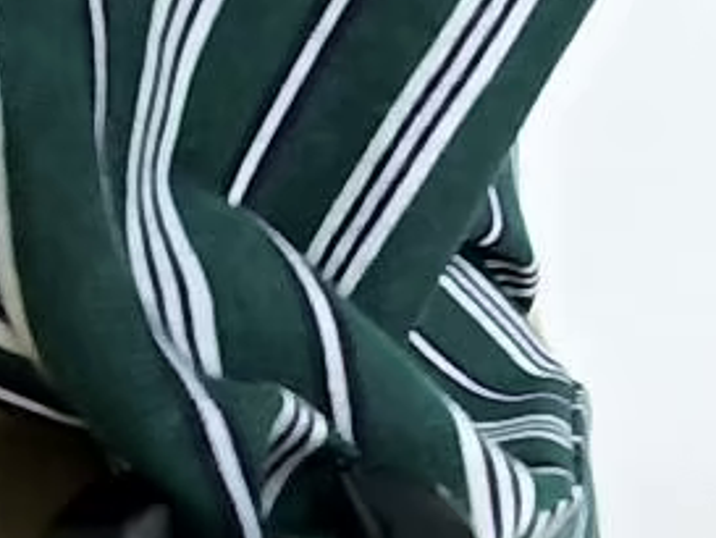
Question: Need depth of the surface at (x=266, y=408) from the camera. Measure in meters. Answer in JSON.
Answer: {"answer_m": 0.090}

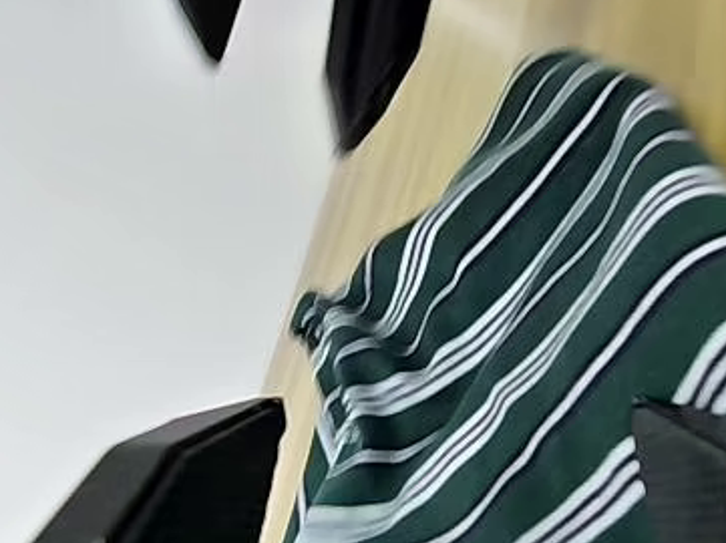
Question: Need depth of the surface at (x=598, y=292) from the camera. Measure in meters. Answer in JSON.
Answer: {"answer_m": 0.143}

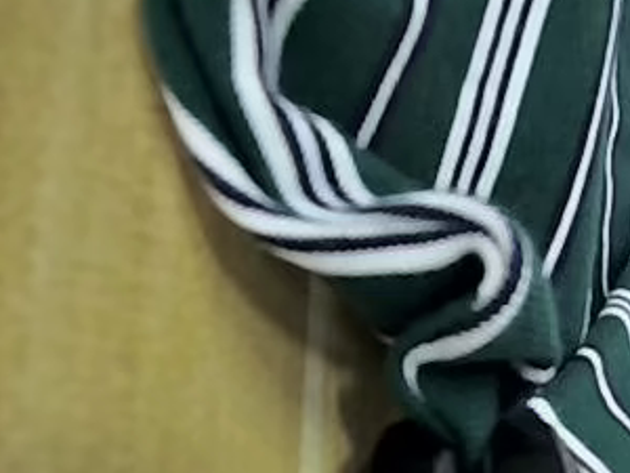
Question: Need depth of the surface at (x=507, y=244) from the camera. Measure in meters. Answer in JSON.
Answer: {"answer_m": 0.078}

